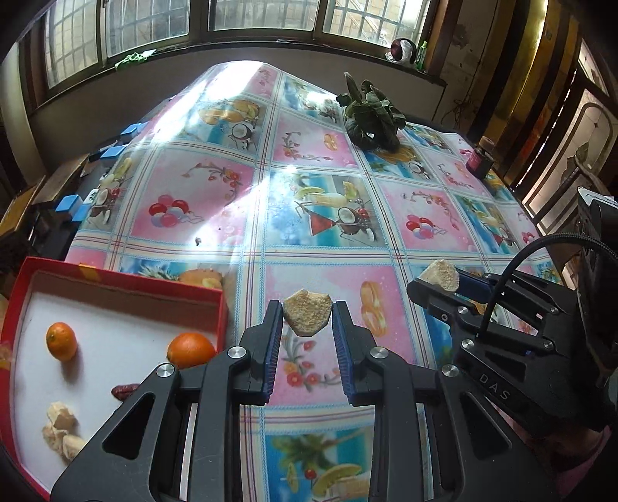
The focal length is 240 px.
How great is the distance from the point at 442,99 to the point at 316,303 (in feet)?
5.197

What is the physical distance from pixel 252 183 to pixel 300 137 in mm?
136

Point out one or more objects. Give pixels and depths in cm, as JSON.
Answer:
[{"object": "angular chunk", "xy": [308, 317], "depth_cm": 11.3}, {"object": "red tray", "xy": [163, 290], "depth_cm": 16.3}]

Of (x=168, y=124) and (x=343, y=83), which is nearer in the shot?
(x=168, y=124)

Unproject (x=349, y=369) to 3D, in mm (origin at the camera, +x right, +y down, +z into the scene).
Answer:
(15, 39, 71)

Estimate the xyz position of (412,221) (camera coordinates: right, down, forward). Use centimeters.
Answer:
(13.4, -3.9, 27.9)

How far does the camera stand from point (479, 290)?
0.141m

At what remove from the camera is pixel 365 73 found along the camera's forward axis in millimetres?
944

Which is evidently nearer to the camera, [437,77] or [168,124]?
[168,124]

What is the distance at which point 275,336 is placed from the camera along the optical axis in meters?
0.091

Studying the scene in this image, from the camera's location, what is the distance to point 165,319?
16.4cm

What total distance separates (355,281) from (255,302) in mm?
94

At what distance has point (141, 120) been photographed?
0.376 m

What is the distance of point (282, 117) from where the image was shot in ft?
1.159

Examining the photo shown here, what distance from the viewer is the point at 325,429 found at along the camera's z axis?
0.452ft

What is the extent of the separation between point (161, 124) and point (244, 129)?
128mm

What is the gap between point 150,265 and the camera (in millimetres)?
197

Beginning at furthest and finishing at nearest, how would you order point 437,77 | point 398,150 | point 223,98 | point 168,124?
point 437,77 → point 398,150 → point 223,98 → point 168,124
